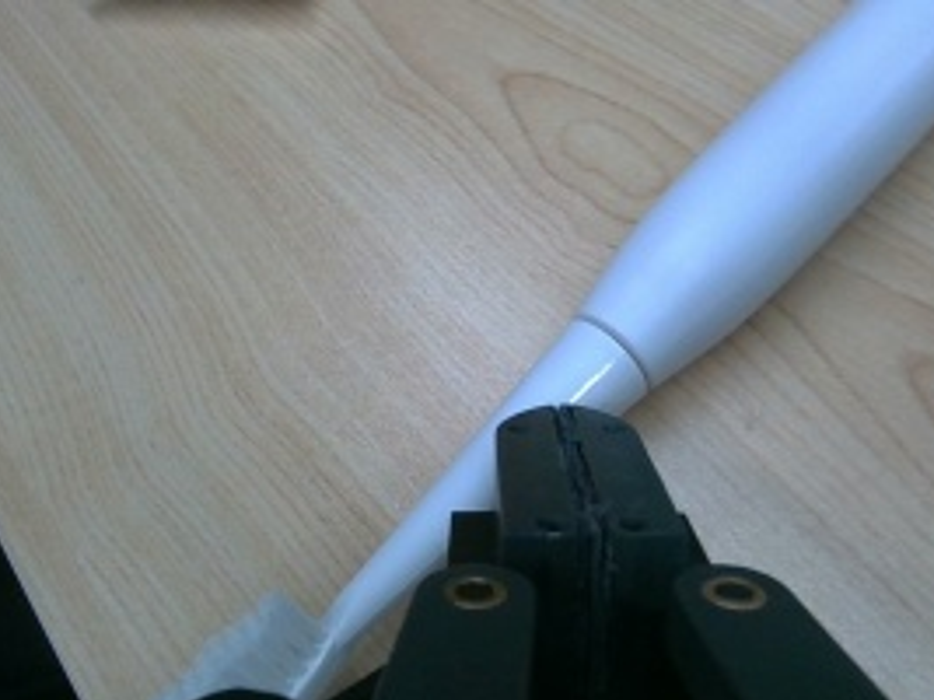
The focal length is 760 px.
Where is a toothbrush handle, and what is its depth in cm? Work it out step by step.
Position in the image: (760, 201)
Endpoints: (755, 103), (859, 203)
Size in pixels = sqrt((859 - 755)**2 + (203 - 103)**2) = 144 px
Real size ~ 2.4 cm
Distance from the camera = focal length * real size / size in pixels = 760 * 2.4 / 144 = 12.7 cm
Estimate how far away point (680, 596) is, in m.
0.070
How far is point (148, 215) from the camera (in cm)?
15.9
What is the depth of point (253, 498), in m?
0.130
